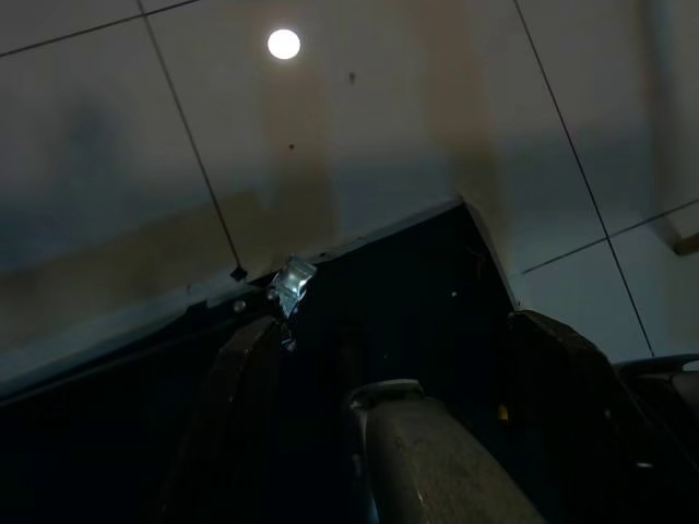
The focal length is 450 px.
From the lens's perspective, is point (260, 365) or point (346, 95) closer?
point (260, 365)

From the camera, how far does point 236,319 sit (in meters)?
0.55

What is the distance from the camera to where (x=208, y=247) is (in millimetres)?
626

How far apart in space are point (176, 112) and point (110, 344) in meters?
0.34

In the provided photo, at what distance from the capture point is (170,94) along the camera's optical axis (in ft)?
2.08

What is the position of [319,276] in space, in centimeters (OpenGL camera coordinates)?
(-4.5, -2.0, -60.2)

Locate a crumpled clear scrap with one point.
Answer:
[292, 285]

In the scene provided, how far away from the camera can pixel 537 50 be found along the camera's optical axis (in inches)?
28.26

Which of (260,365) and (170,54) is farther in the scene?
(170,54)

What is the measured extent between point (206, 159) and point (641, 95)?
0.75 m

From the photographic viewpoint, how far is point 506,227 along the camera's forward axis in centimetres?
66.6

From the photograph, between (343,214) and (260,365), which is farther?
(343,214)

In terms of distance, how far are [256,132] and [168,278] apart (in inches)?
9.52

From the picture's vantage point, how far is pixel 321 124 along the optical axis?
0.65 m

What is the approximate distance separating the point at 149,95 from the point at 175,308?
0.31 metres

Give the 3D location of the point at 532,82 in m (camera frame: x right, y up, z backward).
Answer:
(0.289, 0.289, -0.712)

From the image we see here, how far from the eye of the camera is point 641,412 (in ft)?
0.25

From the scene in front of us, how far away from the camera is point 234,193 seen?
0.64m
